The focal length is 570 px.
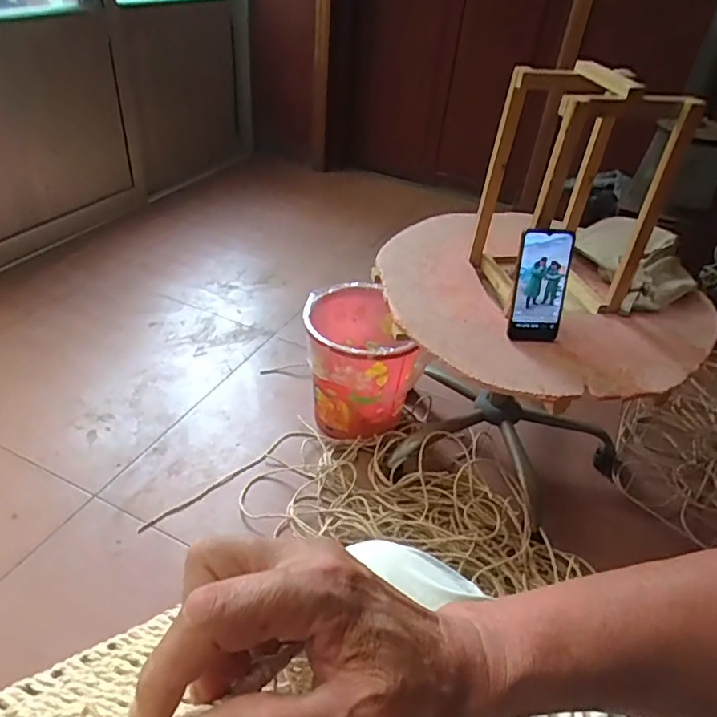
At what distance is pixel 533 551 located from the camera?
1005mm

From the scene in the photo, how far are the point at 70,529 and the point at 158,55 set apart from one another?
53.17 inches

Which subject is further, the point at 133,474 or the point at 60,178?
the point at 60,178

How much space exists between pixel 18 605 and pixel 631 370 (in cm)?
94.9

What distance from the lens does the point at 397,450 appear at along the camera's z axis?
1.123 m

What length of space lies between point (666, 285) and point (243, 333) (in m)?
0.939

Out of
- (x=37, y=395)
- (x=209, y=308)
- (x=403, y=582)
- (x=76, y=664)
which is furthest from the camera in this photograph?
(x=209, y=308)

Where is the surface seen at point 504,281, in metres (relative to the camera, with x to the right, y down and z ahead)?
(0.248, -0.130, 0.965)

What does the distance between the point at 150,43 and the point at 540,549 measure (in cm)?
162.3

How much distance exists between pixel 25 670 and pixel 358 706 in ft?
2.605

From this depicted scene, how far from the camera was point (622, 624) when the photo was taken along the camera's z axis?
0.291 metres

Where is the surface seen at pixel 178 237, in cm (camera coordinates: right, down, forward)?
(-56.8, -38.1, 179.5)

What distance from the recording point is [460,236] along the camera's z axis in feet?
3.493

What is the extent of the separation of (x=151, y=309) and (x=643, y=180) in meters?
1.393

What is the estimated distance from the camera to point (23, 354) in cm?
129.6

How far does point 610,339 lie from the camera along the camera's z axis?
87.4 cm

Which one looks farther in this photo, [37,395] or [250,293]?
[250,293]

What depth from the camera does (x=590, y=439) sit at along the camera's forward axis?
47.15 inches

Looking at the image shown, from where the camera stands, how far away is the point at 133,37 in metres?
1.541

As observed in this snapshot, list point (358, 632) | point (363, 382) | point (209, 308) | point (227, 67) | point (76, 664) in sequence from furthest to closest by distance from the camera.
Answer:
1. point (227, 67)
2. point (209, 308)
3. point (363, 382)
4. point (76, 664)
5. point (358, 632)

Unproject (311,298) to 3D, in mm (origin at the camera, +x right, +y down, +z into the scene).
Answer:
(-91, -115, 1098)

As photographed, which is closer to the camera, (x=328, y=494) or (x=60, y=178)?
(x=328, y=494)

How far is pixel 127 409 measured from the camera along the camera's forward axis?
1.202 m
